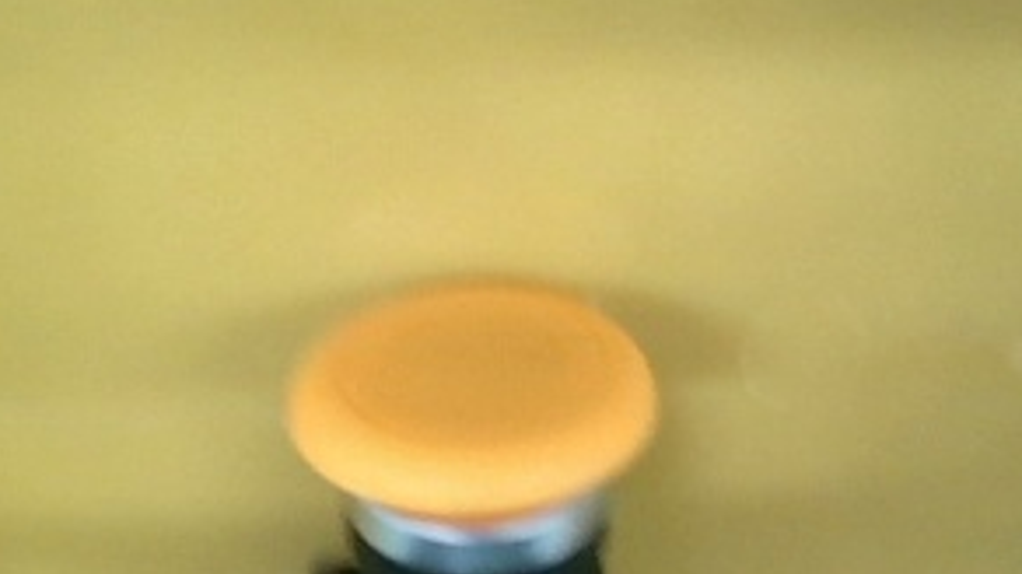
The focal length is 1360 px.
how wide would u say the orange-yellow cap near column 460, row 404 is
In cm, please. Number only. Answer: 4.0
